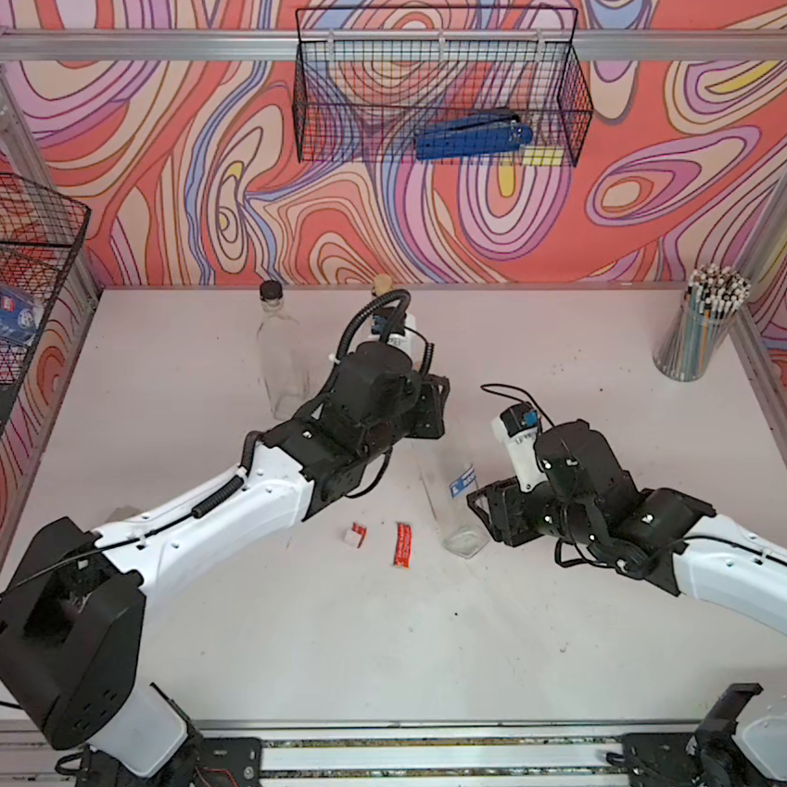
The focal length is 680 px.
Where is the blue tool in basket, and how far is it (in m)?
(475, 135), 0.829 m
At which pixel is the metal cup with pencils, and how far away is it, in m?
(715, 292), 0.968 m
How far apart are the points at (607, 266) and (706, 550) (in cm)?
77.0
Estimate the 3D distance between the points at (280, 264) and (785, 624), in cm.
93.8
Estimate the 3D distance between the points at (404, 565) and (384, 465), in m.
0.233
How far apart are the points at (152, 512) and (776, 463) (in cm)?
91.1
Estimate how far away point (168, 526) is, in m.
0.488
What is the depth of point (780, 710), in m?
0.615
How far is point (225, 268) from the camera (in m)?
1.236
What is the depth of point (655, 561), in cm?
58.3
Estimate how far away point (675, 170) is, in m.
1.099
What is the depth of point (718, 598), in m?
0.556
